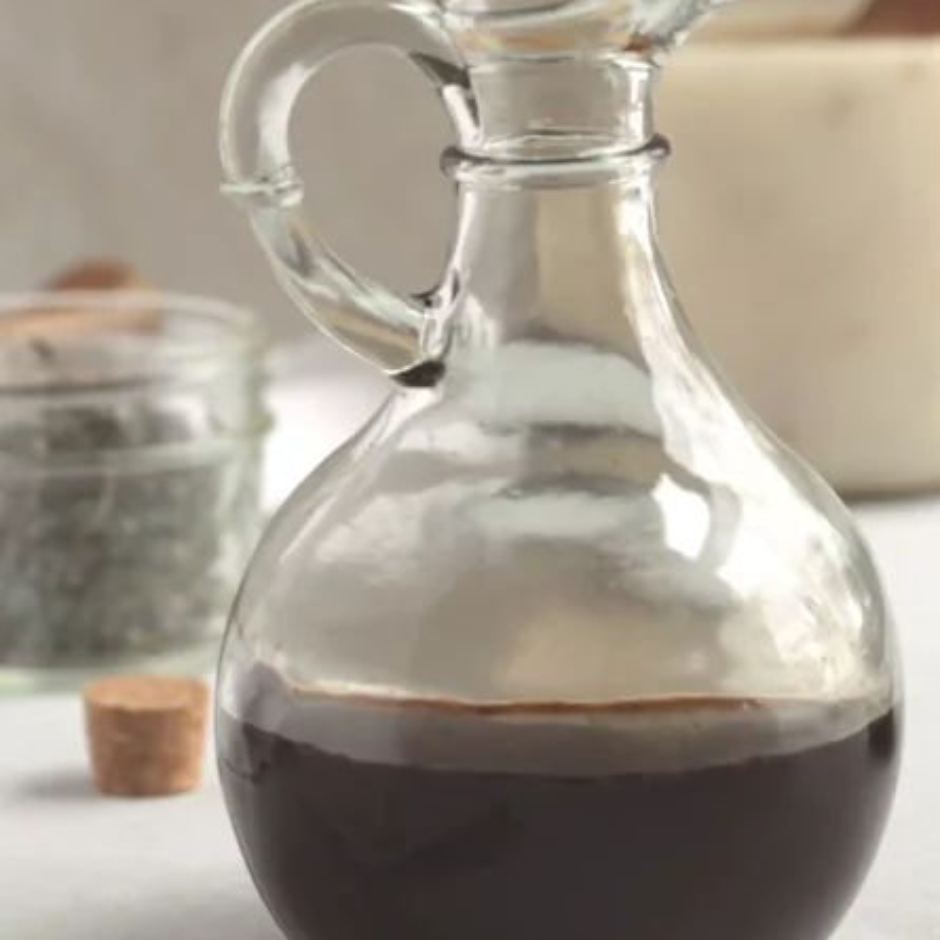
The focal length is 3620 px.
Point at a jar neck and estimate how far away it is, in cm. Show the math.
Location: (556, 260)
Opposite edges: (450, 307), (651, 218)
Span in pixels = sqrt((651 - 450)^2 + (307 - 218)^2) = 220 px
Real span ≈ 3.3 cm
Depth = focal length * real span / span in pixels = 3620 * 3.3 / 220 = 54.3 cm
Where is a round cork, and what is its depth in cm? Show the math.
Location: (146, 734)
Opposite edges: (108, 793), (182, 679)
Span in pixels = sqrt((182 - 108)^2 + (793 - 679)^2) = 136 px
Real span ≈ 2.4 cm
Depth = focal length * real span / span in pixels = 3620 * 2.4 / 136 = 63.9 cm
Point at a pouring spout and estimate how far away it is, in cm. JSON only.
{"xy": [575, 51], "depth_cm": 52.4}
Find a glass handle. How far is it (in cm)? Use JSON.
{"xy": [275, 170], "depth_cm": 55.5}
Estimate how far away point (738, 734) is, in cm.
51.4
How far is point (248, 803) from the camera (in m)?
0.533
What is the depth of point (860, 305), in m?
0.856
